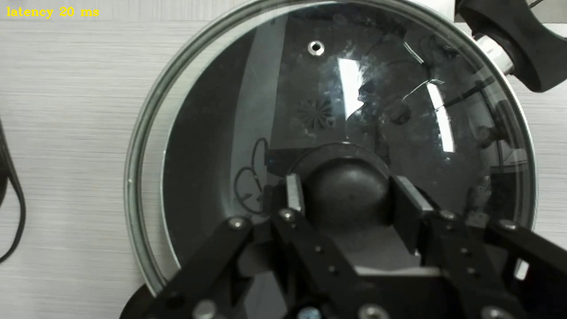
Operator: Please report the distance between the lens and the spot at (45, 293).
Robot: The estimated depth of the spot at (45, 293) from the camera is 0.346 m.
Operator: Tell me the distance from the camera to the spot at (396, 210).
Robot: From where the picture was taken, the spot at (396, 210) is about 0.158 m away.
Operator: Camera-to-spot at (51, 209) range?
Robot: The range from the camera to the spot at (51, 209) is 0.342 m.
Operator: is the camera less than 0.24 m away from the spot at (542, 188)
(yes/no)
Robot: no
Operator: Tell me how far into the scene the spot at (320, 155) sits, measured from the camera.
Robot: The distance from the camera to the spot at (320, 155) is 0.170 m.
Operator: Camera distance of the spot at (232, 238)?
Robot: The depth of the spot at (232, 238) is 0.109 m.
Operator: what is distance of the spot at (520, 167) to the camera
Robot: From the viewpoint of this photo, the spot at (520, 167) is 0.205 m away.
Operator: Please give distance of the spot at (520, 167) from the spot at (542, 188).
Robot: The spot at (542, 188) lies at a distance from the spot at (520, 167) of about 0.143 m.
